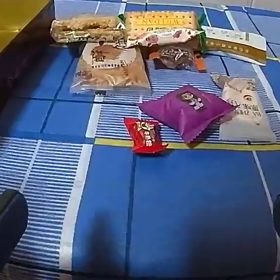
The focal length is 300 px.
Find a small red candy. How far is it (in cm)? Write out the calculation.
Position in the image: (147, 135)
Endpoints: (130, 139), (159, 130)
Size in pixels = √((159 − 130)² + (139 − 130)²) = 30 px
Actual size ≈ 2.3 cm
Depth = focal length × actual size / size in pixels = 300 × 2.3 / 30 = 23.0 cm
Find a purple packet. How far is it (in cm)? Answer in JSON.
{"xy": [186, 108], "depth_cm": 22.7}
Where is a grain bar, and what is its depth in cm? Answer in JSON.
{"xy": [86, 28], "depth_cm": 30.8}
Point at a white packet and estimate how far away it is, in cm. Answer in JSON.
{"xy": [246, 104], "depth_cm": 26.2}
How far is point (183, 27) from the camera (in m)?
0.337
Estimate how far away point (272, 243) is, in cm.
16.5
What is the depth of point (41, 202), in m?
0.182
